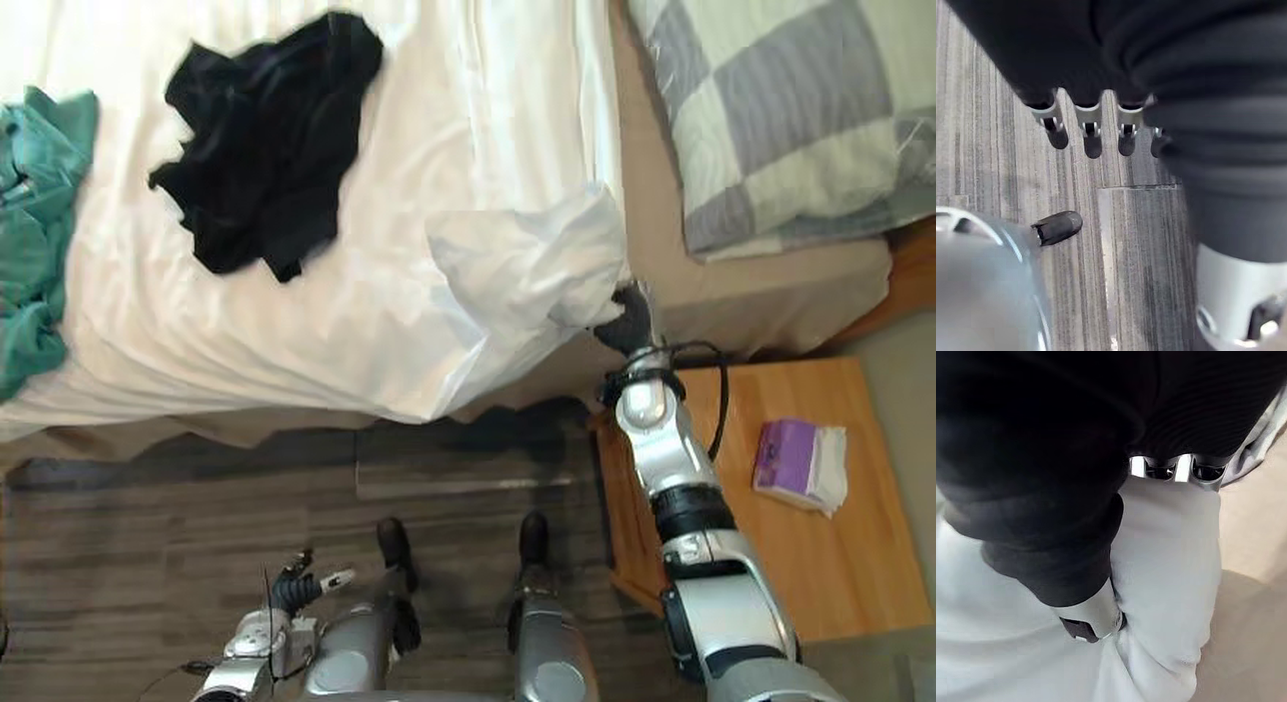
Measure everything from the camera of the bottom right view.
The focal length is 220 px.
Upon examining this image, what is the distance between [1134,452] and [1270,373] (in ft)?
0.124

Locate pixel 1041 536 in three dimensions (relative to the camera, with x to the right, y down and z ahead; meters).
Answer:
(-0.019, 0.003, 0.063)

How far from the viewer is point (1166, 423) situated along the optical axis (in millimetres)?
58

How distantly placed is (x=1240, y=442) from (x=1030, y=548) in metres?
0.078

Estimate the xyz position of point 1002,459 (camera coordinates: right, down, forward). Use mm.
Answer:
(-21, -13, 46)

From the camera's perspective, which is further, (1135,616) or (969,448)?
(1135,616)

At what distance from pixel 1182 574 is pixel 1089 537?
4.4 centimetres

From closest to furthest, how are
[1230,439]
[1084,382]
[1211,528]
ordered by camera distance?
[1084,382] → [1230,439] → [1211,528]

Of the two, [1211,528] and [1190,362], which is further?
[1211,528]

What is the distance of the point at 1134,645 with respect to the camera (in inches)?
4.04

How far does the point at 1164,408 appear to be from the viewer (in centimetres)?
5.4

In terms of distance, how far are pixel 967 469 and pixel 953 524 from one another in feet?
0.076

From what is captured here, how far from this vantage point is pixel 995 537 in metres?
0.063

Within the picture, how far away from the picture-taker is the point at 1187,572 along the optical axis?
0.089 metres

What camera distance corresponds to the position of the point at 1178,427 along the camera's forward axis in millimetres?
61

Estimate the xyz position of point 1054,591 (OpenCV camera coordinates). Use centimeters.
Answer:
(-1.9, 2.2, 7.4)

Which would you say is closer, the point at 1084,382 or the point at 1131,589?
the point at 1084,382

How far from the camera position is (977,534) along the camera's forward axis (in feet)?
0.210

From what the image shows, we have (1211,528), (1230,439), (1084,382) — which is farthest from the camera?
(1211,528)

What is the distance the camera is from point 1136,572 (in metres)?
0.087

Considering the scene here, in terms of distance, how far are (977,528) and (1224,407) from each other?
7.0 cm

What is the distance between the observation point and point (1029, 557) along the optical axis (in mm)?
69

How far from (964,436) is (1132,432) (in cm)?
3.7
